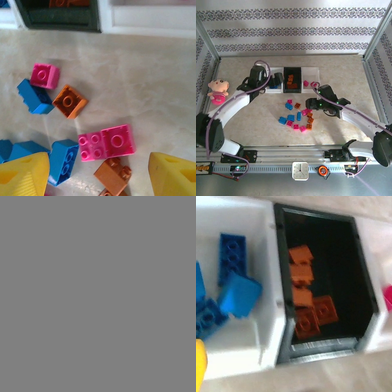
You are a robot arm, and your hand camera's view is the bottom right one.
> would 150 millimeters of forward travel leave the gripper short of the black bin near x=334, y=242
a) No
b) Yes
b
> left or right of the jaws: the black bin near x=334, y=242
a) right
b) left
a
